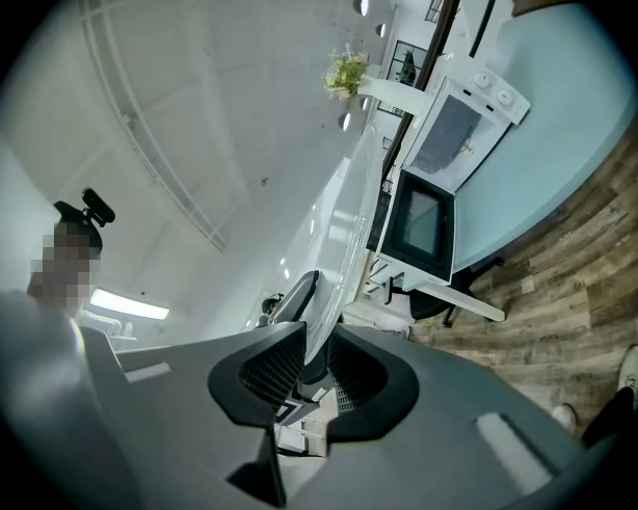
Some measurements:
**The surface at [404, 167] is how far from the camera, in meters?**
0.472 m

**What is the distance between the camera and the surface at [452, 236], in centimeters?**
40.8 cm

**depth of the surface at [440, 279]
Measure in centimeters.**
37.5 cm

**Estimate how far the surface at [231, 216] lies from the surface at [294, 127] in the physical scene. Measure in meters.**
2.503 m

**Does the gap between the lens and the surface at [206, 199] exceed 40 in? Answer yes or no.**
Yes

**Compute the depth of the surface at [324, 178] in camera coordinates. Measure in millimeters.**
4431 mm

